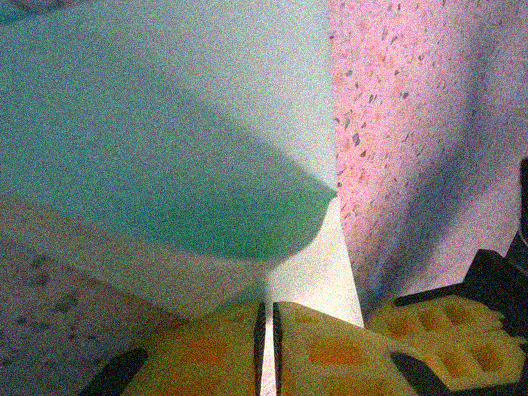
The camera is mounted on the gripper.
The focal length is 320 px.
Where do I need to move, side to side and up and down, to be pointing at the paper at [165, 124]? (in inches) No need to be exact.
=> 1 inch left, 2 inches up
